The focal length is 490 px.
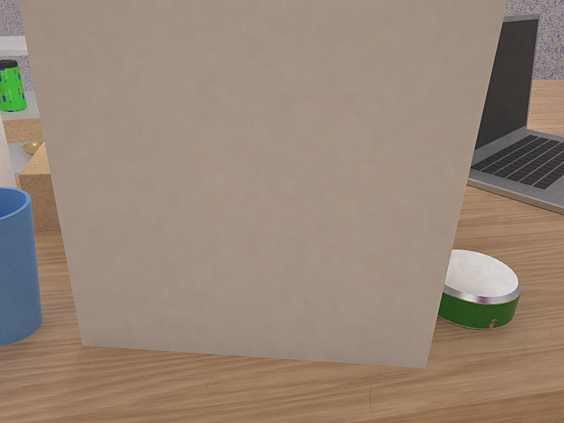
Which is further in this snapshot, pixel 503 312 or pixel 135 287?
pixel 503 312

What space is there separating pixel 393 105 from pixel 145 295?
22.1cm

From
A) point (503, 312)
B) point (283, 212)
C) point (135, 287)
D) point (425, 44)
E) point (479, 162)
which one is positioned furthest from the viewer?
point (479, 162)

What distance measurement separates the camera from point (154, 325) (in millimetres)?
372

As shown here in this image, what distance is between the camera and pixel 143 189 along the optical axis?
322 millimetres

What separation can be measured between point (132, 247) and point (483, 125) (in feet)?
2.168

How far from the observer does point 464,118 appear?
11.40 inches

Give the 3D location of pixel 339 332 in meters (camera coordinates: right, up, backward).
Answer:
(0.043, -0.091, -0.365)

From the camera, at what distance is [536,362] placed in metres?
0.387

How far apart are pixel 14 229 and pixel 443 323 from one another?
0.353m

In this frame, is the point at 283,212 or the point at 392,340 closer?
the point at 283,212

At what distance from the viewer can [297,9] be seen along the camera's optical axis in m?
0.268

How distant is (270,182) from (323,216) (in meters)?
0.042

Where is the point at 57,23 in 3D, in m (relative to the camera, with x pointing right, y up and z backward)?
(-0.129, 0.108, -0.278)

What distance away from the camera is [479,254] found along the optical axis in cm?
46.7

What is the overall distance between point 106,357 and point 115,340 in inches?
0.55

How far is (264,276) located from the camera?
0.347m

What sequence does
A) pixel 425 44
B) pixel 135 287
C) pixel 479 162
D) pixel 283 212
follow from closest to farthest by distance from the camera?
pixel 425 44
pixel 283 212
pixel 135 287
pixel 479 162

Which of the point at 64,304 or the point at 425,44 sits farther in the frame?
the point at 64,304

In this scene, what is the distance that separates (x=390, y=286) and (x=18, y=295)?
279mm

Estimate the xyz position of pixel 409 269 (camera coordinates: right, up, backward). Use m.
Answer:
(0.089, -0.041, -0.338)

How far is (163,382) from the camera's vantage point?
13.92 inches

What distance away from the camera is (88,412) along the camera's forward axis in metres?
0.327
